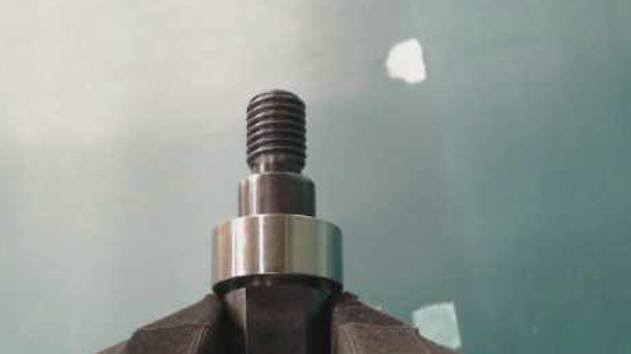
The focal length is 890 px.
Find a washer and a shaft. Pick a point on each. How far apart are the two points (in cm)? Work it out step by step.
Washer: pixel (273, 252), depth ≈ 15.5 cm
Shaft: pixel (273, 137), depth ≈ 16.2 cm
Offset in the image plane ≈ 2.1 cm
Depth offset = 16.2 − 15.5 = 0.7 cm
Distance = √(offset in the image plane² + depth offset²) = √(2.1² + 0.7²) = 2.2 cm
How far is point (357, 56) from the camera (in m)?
0.272
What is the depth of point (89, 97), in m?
0.281
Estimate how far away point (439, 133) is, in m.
0.257
